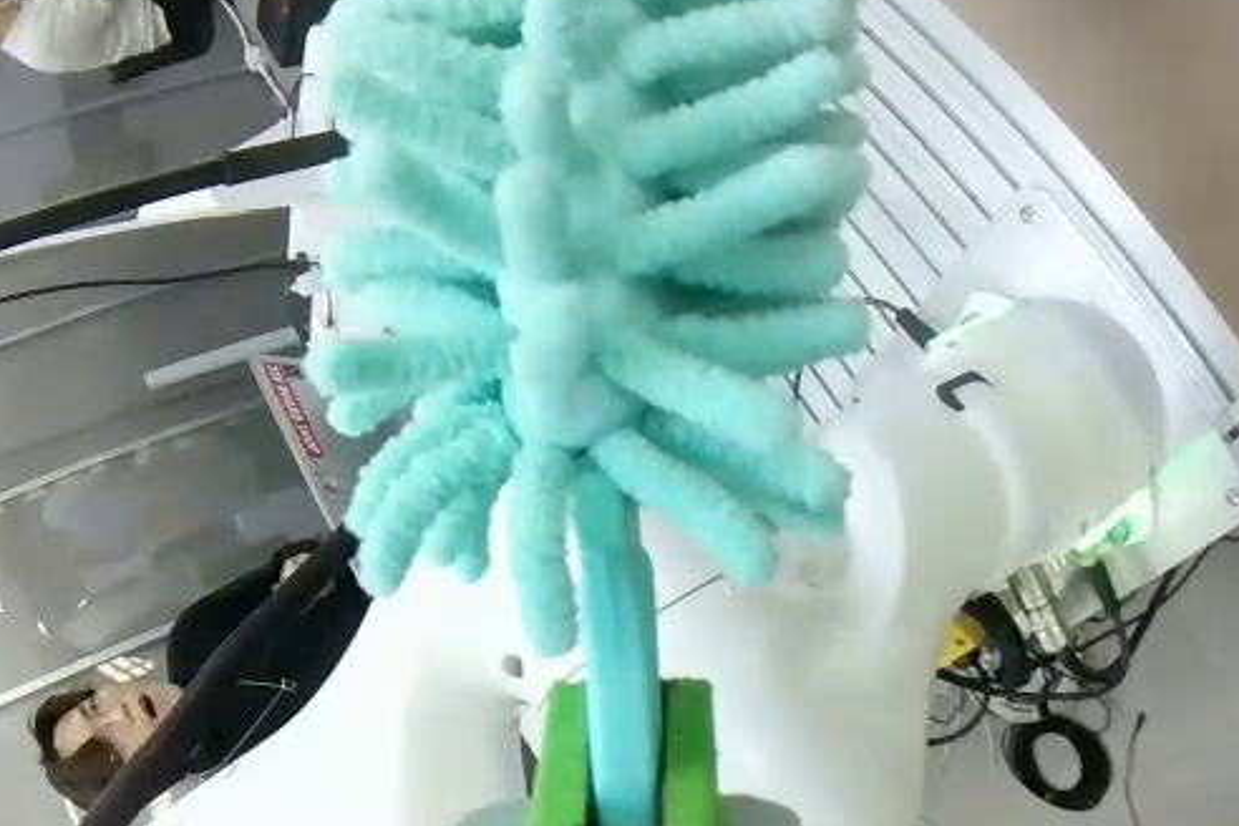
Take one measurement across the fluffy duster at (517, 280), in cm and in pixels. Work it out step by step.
True size ≈ 6.7 cm
Opposite edges: (326, 280), (842, 280)
Size in pixels = 842 − 326 = 516 px
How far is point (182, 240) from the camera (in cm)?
312.5
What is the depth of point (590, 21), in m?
0.094
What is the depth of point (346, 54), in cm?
10.1
